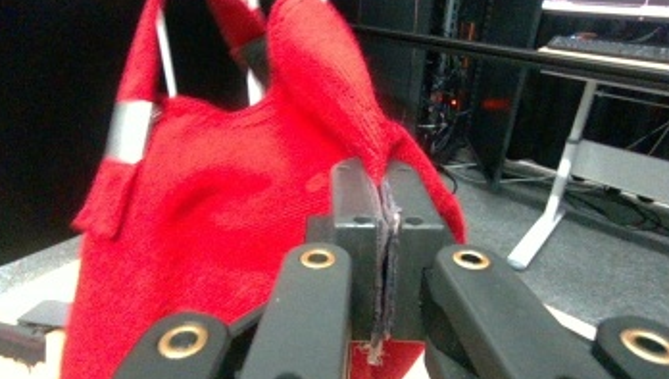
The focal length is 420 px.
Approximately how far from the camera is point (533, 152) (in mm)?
2161

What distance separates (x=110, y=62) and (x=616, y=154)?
1695mm

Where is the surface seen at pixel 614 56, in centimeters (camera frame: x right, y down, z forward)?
(79.5, -37.8, 117.9)

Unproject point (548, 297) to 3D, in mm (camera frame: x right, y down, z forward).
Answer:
(711, 357, 1405)

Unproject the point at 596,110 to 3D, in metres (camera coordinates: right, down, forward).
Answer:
(1.096, -0.330, 1.741)

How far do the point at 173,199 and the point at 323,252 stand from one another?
95 mm

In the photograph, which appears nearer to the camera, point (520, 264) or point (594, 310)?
point (594, 310)

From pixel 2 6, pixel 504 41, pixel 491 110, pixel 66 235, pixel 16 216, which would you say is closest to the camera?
pixel 2 6

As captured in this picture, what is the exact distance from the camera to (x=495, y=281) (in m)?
0.066

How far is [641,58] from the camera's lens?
3.782 feet

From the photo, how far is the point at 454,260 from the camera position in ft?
0.235

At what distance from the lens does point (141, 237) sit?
0.139 meters

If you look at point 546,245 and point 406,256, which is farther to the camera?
point 546,245

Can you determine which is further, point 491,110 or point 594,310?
point 491,110

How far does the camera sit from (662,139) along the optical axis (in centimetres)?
166.3

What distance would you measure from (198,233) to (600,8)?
5.315 feet

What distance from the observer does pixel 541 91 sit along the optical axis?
2.010m

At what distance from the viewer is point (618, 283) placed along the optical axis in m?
1.474

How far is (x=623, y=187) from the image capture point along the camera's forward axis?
1.551 meters

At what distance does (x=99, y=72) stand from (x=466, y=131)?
1.763m

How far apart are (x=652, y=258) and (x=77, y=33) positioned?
2043 millimetres

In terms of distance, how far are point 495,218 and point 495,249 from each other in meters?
0.220

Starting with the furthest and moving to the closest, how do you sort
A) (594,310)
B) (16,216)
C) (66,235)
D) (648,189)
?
(648,189) > (594,310) > (66,235) > (16,216)
